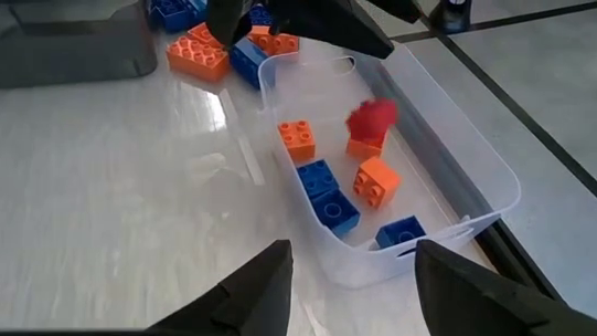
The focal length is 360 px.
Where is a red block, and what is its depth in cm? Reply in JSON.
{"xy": [377, 112], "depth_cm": 29.7}
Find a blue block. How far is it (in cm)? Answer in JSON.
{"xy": [405, 230], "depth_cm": 28.3}
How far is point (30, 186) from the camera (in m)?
0.311
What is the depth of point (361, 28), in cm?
22.7
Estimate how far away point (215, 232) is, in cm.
29.7
